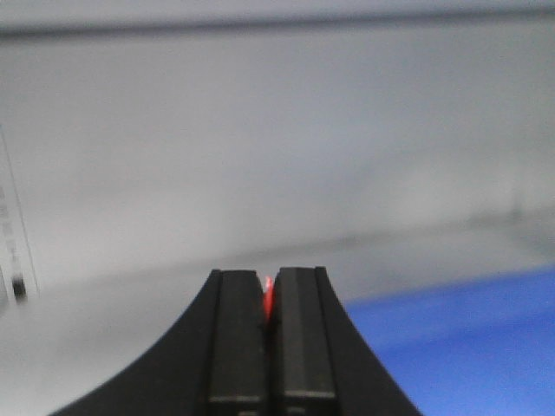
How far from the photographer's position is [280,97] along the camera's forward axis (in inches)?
20.22

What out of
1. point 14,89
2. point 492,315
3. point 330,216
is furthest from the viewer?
point 330,216

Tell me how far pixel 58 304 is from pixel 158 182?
171 millimetres

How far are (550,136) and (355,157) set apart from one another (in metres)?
0.29

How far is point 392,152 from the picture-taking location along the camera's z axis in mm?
563

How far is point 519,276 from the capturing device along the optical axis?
40.1cm

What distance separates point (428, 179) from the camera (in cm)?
58.5

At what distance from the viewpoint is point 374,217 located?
57.9 centimetres

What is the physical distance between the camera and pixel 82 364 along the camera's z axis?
1.210ft

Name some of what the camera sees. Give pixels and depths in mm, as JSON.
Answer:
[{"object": "red spoon", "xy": [269, 298], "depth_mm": 100}]

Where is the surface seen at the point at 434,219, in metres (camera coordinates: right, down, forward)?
(0.233, 0.043, 0.601)

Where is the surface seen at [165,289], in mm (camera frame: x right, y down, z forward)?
(-117, 115, 488)

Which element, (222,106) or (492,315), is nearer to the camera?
(492,315)

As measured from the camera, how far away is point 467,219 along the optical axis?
613 mm

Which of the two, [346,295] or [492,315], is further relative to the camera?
[346,295]

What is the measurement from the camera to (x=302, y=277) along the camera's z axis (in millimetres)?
106

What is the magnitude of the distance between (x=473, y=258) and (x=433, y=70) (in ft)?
0.79

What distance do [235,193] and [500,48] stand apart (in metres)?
0.40
